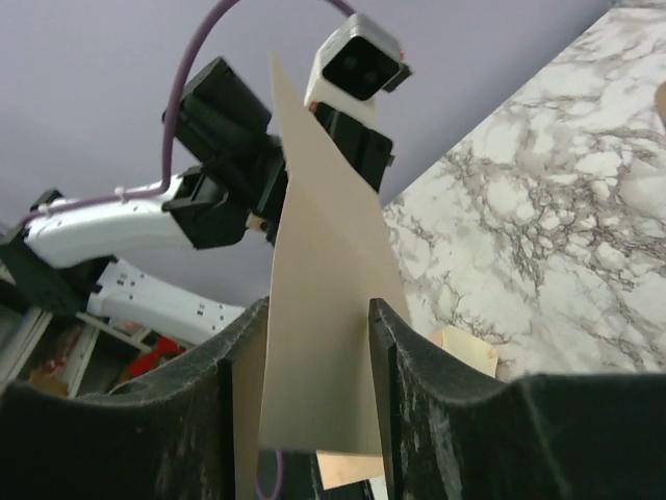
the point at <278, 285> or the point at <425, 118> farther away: the point at <425, 118>
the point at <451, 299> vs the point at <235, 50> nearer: the point at <451, 299>
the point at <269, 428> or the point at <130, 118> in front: the point at <269, 428>
